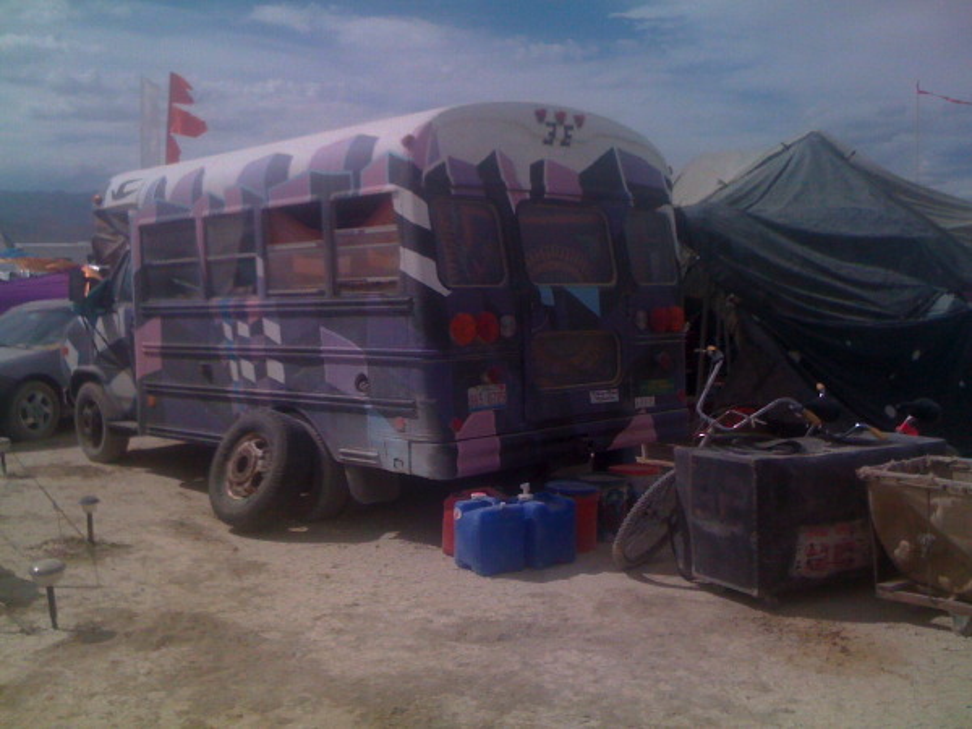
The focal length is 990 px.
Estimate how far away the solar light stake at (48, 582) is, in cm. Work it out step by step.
Endpoints: (58, 559), (51, 627)
True size ≈ 34.9 cm
Size in the image = √((58 - 51)² + (627 - 559)²) = 68 px
Distance = focal length × true size / size in the image = 990 × 34.9 / 68 = 508.1 cm
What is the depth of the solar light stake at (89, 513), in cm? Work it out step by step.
Endpoints: (93, 495), (89, 543)
True size ≈ 32.1 cm
Size in the image = √((93 - 89)² + (543 - 495)²) = 48 px
Distance = focal length × true size / size in the image = 990 × 32.1 / 48 = 662.1 cm
